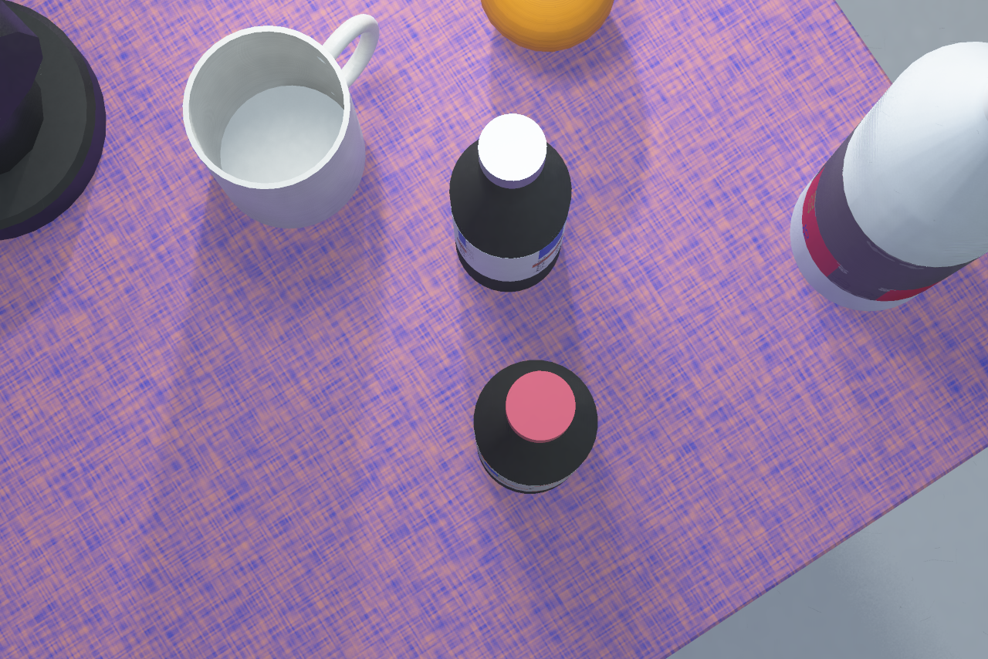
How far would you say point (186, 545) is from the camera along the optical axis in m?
0.990

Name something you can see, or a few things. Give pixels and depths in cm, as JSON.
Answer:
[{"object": "bottle", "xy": [534, 426], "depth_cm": 76.7}]

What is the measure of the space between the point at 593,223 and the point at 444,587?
221mm

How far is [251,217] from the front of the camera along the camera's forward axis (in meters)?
1.012

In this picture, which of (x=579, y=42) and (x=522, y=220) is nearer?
(x=522, y=220)

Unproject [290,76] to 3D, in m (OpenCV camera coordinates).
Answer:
(-0.114, -0.142, 0.998)

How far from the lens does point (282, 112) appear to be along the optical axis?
1.017 metres

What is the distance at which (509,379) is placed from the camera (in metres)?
0.841

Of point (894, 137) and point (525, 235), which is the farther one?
point (525, 235)

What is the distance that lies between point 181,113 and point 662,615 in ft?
1.288

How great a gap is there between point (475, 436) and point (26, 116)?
0.308 metres

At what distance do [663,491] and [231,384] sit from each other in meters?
0.248

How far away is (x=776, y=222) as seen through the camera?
1013mm

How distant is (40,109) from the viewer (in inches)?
38.56

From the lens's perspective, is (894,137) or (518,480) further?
(518,480)

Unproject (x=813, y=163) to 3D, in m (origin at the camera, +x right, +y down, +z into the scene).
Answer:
(0.182, -0.094, 1.017)

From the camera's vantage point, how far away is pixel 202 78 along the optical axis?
0.924 m

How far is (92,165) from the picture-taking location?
1.003 meters
